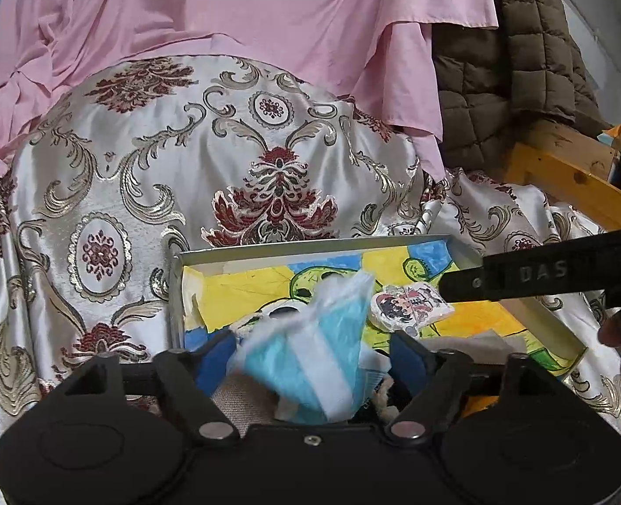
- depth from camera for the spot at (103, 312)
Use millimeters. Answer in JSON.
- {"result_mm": 223}
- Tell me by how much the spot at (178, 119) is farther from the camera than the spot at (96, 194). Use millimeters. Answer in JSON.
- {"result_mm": 74}
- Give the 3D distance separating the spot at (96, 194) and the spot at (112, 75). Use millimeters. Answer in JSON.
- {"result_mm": 269}
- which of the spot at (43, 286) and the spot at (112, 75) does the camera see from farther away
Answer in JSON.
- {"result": "spot at (112, 75)"}
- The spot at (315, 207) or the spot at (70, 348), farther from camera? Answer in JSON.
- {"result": "spot at (315, 207)"}
